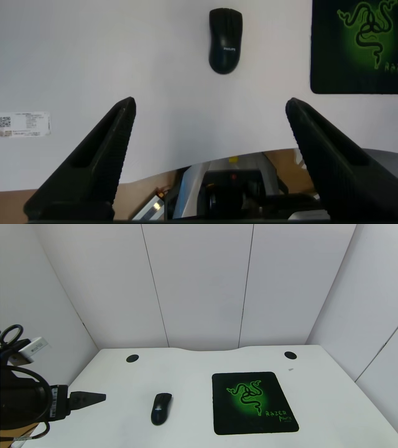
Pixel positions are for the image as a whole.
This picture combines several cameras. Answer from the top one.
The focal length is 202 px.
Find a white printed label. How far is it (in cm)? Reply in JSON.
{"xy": [23, 124], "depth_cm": 30.9}
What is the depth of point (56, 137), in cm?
31.9
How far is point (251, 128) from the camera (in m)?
0.381
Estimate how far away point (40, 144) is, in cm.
31.5
